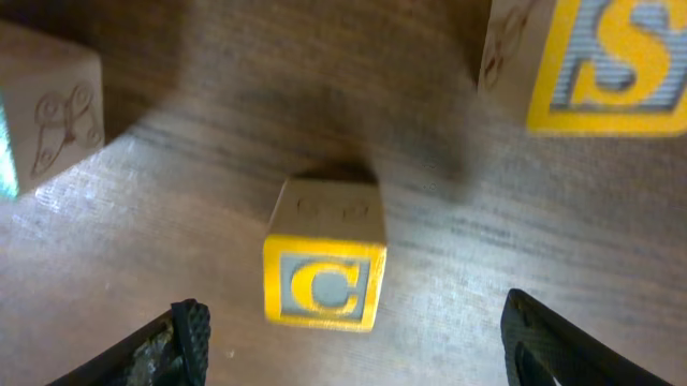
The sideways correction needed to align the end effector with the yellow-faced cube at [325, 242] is 0.3 cm to the left.
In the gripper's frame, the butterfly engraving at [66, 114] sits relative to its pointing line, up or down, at 5.2 cm up.
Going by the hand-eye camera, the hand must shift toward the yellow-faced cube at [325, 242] up.
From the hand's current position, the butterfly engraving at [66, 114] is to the left.
